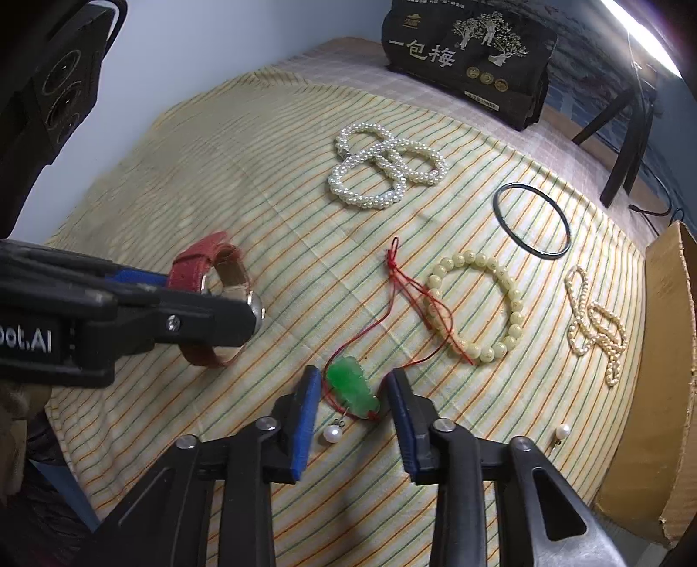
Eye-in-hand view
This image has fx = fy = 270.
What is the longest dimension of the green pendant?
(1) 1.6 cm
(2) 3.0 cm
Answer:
2
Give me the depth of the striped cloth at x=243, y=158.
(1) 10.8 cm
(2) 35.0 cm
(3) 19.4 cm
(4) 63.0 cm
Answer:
3
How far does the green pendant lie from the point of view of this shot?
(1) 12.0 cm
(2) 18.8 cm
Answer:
1
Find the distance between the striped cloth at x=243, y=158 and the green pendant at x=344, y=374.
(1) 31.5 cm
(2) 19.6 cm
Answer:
2
